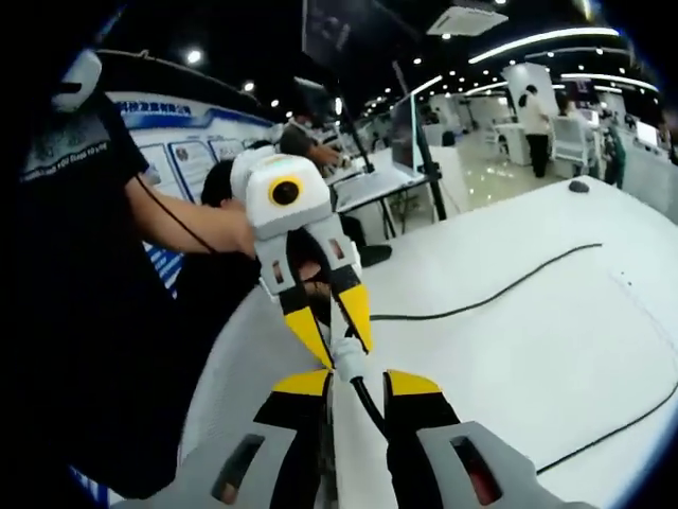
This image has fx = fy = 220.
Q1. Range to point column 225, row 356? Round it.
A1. about 26 centimetres

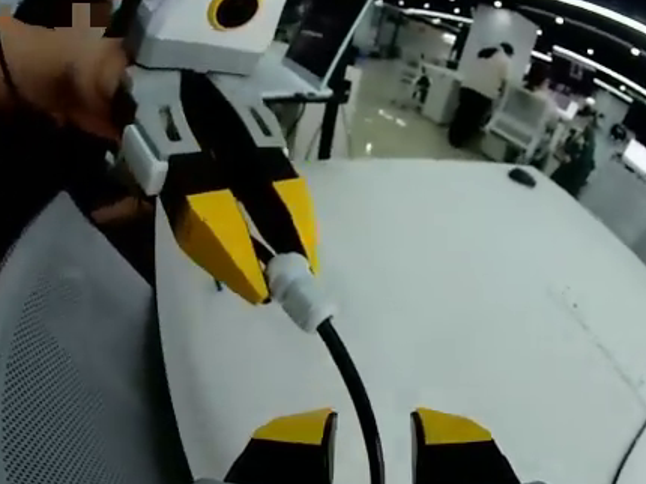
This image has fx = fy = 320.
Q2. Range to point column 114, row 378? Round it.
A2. about 22 centimetres

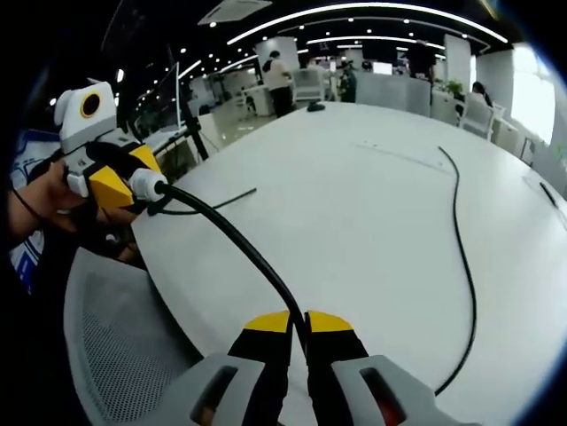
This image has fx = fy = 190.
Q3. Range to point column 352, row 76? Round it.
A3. about 195 centimetres

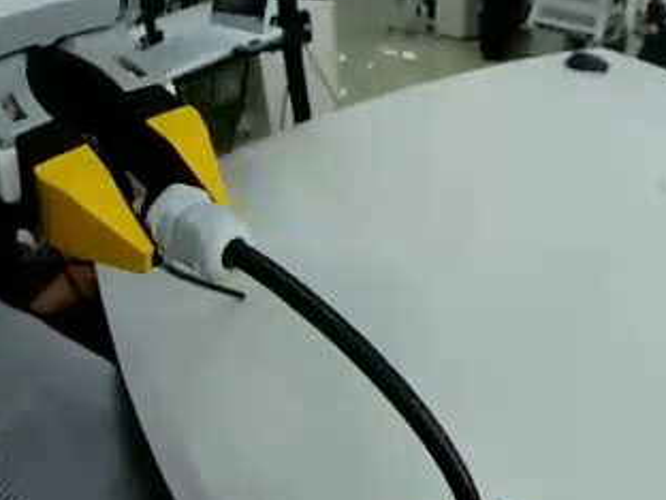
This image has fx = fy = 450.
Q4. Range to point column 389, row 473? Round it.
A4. about 24 centimetres

